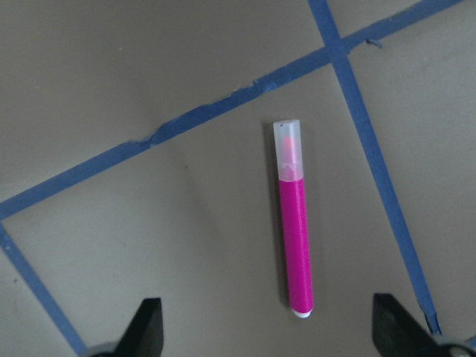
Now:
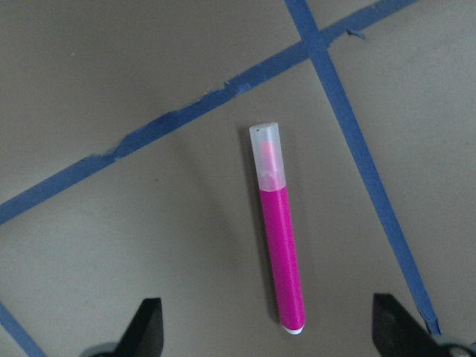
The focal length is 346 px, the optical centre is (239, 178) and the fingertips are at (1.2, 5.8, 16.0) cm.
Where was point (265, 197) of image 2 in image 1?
[283, 187]
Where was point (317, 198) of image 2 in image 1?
[330, 191]
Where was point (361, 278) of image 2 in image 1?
[367, 269]
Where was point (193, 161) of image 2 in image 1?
[221, 151]
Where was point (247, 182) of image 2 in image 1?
[267, 173]
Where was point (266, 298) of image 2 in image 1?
[278, 282]
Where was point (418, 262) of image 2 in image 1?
[420, 257]
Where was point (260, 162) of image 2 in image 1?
[281, 154]
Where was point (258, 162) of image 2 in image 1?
[279, 154]
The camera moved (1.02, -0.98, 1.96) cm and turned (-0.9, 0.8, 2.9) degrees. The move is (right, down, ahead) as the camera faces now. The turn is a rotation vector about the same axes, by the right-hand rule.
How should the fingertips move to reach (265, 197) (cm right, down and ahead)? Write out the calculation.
Match in image 1: (283, 187)
Lens distortion: small
Without the rotation = (283, 187) rotated by (0.9, -0.8, -2.9) degrees = (278, 179)
Shift in y = 179 - 197 = -18 px
Pixels from centre = 179 - 178 = 1 px
Depth = (focal length * move down - pixels from centre * move ahead) / shift = (346 * (-0.98) - 1 * 1.96) / (-18) = (-339.08 - 1.96) / (-18) = -341.04 / (-18) = 18.9 cm
Right of the camera = (x - centre x) * depth / focal length = (265 - 239) * 18.9 / 346 = 1.4 cm
Down from the camera = (y - centre y) * depth / focal length = (197 - 178) * 18.9 / 346 = 1.0 cm
From the fingertips = (right, down, depth) - fingertips = (1.4, 1.0, 18.9) - (1.2, 5.8, 16.0) = (0.2, -4.8, 2.9) cm
Between the fingers? no
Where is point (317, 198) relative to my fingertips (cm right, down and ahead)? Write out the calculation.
Match in image 1: (330, 191)
Lens distortion: small
Without the rotation = (330, 191) rotated by (0.9, -0.8, -2.9) degrees = (325, 181)
Shift in y = 181 - 198 = -17 px
Pixels from centre = 181 - 178 = 3 px
Depth = (focal length * move down - pixels from centre * move ahead) / shift = (346 * (-0.98) - 3 * 1.96) / (-17) = (-339.08 - 5.88) / (-17) = -344.96 / (-17) = 20.3 cm
Right of the camera = (x - centre x) * depth / focal length = (317 - 239) * 20.3 / 346 = 4.6 cm
Down from the camera = (y - centre y) * depth / focal length = (198 - 178) * 20.3 / 346 = 1.2 cm
From the fingertips = (right, down, depth) - fingertips = (4.6, 1.2, 20.3) - (1.2, 5.8, 16.0) = (3.4, -4.6, 4.3) cm
Between the fingers? no
